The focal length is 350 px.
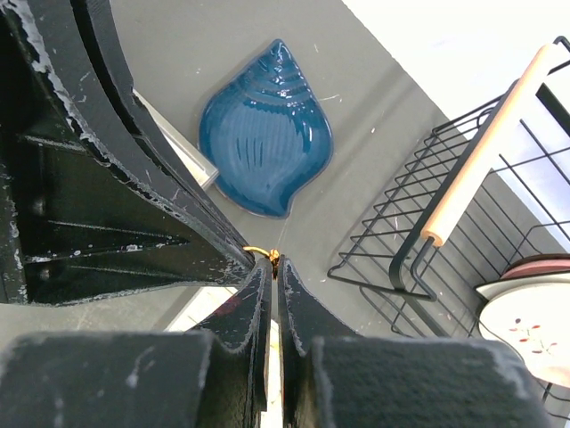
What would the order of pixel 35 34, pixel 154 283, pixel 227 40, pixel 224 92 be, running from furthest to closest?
pixel 227 40, pixel 224 92, pixel 154 283, pixel 35 34

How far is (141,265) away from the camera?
129 mm

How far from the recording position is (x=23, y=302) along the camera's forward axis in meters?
0.111

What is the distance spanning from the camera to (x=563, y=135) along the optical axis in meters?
0.429

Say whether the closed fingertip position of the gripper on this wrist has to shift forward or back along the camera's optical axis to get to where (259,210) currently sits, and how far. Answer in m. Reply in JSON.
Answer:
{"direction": "forward", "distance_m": 0.239}

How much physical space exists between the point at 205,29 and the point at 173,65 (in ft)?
0.211

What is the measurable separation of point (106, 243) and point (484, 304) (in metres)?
0.543

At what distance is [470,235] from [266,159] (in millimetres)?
329

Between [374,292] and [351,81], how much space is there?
0.959ft

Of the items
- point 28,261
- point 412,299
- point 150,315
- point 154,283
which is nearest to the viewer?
point 28,261

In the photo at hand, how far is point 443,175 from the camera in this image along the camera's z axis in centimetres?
47.8

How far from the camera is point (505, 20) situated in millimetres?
426

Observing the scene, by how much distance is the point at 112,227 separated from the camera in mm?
116

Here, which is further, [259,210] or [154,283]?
[259,210]

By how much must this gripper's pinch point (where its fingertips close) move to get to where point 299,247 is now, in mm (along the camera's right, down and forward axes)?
(22, 17, 283)

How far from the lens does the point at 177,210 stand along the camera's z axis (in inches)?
4.37

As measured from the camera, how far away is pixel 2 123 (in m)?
0.073

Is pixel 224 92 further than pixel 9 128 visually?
Yes

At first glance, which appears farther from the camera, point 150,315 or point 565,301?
point 565,301

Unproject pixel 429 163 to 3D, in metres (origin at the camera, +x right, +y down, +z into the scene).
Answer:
(0.212, -0.078, 0.509)

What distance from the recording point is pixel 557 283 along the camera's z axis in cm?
40.2

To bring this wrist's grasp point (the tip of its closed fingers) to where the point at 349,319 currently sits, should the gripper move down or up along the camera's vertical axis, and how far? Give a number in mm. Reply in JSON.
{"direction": "down", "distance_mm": 110}

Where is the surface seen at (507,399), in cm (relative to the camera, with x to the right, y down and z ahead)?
(2.0, 1.6, 3.1)

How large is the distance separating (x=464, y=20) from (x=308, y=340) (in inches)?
21.01

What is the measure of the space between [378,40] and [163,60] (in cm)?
31.2

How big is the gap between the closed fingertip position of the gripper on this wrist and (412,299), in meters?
0.175

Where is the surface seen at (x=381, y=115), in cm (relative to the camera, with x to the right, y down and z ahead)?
(13.9, -14.5, 49.9)
